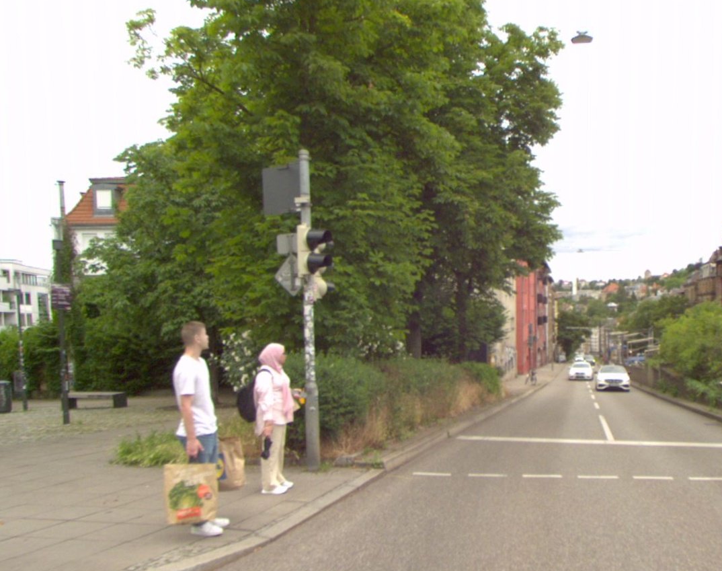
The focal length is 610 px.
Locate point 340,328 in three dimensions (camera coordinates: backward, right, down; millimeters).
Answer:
(-9337, -181, 670)

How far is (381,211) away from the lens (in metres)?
9.65

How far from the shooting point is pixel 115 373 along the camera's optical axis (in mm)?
28105

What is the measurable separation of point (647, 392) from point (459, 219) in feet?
72.2

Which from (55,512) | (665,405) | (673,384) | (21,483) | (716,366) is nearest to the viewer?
(55,512)

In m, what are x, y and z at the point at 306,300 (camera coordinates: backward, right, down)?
(-9.18, -0.65, 0.25)

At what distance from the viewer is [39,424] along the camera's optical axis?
17406mm

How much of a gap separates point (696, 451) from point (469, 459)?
439cm

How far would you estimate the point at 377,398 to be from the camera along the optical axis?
9.32m

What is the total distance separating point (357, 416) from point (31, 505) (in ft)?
12.3

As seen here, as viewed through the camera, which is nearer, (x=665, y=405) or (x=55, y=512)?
(x=55, y=512)

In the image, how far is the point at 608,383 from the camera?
102 feet

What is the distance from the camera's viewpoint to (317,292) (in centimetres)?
793

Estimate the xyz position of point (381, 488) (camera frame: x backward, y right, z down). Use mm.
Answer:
(-7390, 323, 2504)

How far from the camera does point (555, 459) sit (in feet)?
30.6

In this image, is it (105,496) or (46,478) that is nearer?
(105,496)

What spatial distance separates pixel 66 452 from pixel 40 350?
19.7m

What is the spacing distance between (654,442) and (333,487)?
7297 mm

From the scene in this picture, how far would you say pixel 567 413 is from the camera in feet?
58.6

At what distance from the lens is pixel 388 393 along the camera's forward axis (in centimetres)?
998

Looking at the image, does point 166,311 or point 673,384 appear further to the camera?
point 673,384

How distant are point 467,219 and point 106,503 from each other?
8.88m

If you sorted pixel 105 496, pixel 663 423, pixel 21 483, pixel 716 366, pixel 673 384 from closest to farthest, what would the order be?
pixel 105 496
pixel 21 483
pixel 663 423
pixel 716 366
pixel 673 384
